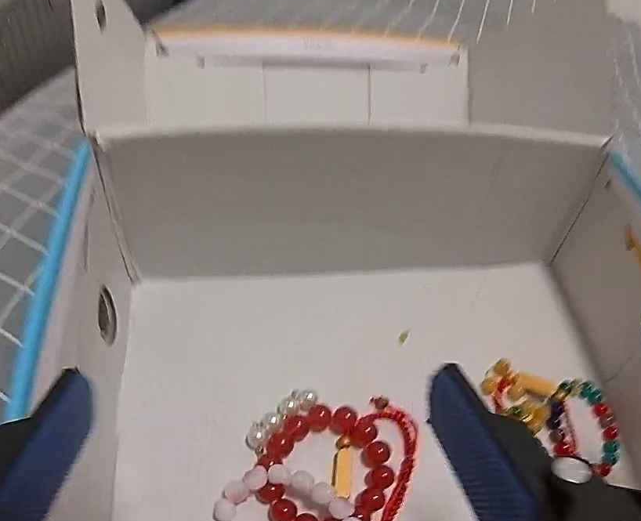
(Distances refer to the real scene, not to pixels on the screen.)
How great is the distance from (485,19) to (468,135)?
2.450ft

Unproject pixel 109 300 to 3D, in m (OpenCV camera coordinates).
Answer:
(-0.121, 0.024, 0.259)

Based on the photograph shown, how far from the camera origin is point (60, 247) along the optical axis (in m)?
0.182

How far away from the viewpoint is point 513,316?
0.331 metres

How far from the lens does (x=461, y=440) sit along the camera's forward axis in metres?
0.096

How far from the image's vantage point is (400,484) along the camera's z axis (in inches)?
9.46

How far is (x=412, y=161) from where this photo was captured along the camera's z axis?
277mm

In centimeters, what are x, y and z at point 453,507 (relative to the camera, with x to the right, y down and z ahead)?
(7.7, 13.6, 23.6)

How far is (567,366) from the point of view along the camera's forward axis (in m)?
0.305

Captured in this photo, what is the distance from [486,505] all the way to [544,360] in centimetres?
25.8

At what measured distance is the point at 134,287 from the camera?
31.3cm

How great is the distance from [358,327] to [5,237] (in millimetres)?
280

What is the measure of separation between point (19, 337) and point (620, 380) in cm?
41.1

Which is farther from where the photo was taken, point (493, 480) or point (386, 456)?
point (386, 456)

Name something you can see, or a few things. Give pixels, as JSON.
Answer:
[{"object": "red bead bracelet", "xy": [324, 472]}]

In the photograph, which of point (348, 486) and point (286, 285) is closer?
point (348, 486)

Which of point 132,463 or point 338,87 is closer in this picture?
point 132,463

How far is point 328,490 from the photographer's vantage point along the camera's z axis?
0.233 metres
